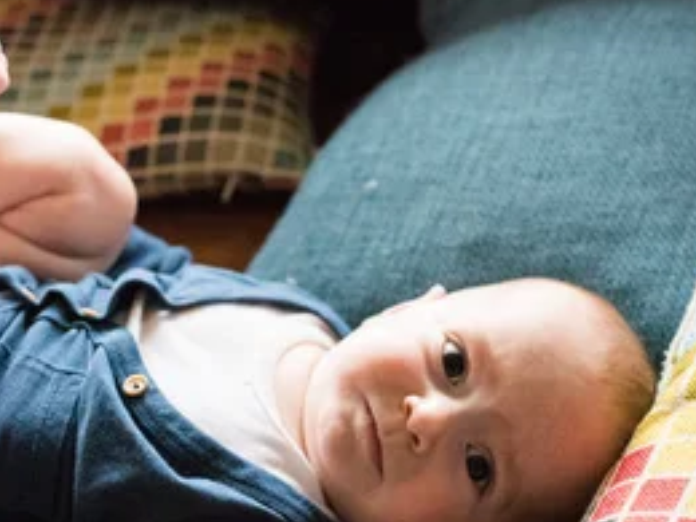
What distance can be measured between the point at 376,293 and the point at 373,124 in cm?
22

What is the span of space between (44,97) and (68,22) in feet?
0.40

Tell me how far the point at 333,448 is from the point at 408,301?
0.61 ft

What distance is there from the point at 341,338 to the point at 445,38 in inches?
17.4

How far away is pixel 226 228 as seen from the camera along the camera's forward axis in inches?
62.2

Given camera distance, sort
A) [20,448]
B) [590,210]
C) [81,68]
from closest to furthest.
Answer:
1. [20,448]
2. [590,210]
3. [81,68]

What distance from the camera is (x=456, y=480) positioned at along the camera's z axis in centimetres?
107

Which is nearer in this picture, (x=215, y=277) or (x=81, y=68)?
(x=215, y=277)

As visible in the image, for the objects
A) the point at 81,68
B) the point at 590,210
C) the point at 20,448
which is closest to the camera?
the point at 20,448

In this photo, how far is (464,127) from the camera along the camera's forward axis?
1.35 metres

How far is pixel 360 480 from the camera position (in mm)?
1084

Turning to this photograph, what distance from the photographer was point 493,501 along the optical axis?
1.08m

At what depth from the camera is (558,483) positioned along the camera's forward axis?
108 cm

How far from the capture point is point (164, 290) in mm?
1200

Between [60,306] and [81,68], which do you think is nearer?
[60,306]

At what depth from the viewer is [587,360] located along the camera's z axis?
1.08m

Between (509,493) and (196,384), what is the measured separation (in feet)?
0.77

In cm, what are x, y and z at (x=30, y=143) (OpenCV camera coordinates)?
(-25, -9, 120)

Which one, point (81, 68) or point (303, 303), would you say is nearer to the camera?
point (303, 303)

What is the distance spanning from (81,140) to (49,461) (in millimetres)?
293

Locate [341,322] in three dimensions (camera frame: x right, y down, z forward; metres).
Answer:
(-0.01, 0.05, 1.22)

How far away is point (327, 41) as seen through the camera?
1865 millimetres

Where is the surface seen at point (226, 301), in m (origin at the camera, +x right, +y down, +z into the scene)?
(-0.09, 0.03, 1.20)
